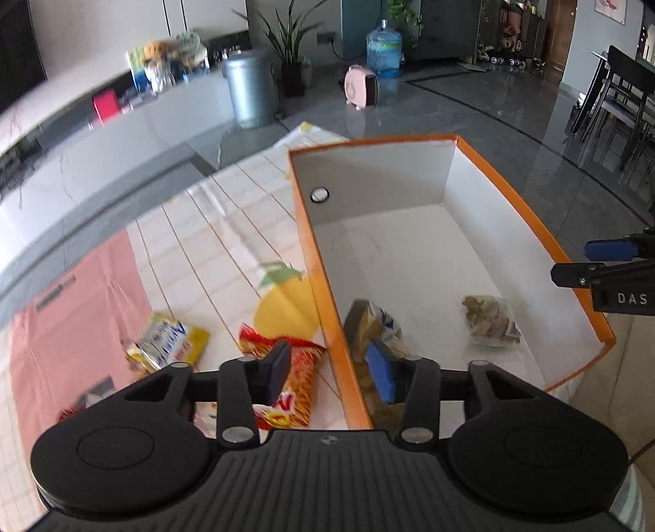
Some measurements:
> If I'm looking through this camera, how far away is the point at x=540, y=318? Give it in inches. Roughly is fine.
10 in.
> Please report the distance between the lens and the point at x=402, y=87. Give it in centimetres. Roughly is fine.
183 cm.
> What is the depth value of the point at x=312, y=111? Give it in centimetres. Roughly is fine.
155 cm.
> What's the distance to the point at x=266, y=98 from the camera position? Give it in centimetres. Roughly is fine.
137 cm.
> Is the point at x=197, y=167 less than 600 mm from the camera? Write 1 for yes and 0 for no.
0
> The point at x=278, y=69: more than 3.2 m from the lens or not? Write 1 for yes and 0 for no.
0
